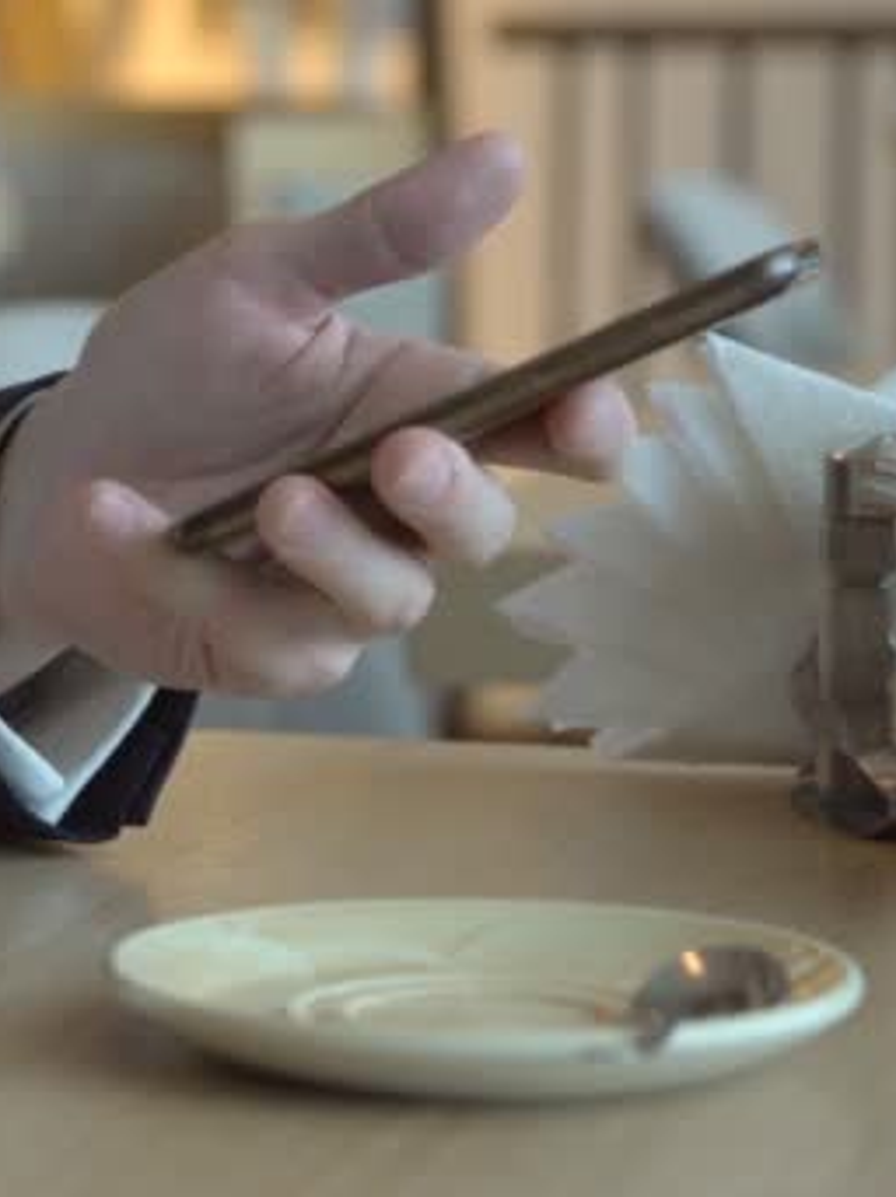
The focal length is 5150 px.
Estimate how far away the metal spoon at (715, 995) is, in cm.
101.1
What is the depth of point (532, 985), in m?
1.021
